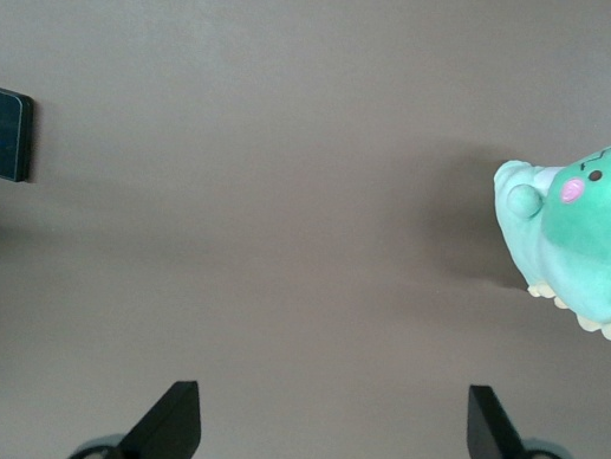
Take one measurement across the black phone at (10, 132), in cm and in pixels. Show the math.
Real size ≈ 8.4 cm
Edges: (10, 91), (10, 179)
Size in the image = 179 - 91 = 88 px
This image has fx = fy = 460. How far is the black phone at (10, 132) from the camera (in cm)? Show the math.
Depth = focal length × real size / size in the image = 460 × 8.4 / 88 = 43.9 cm
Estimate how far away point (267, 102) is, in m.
0.436
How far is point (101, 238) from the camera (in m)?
0.475
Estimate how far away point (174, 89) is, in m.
0.436
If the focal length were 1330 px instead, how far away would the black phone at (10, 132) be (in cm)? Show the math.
Depth = focal length × real size / size in the image = 1330 × 8.4 / 88 = 127.0 cm
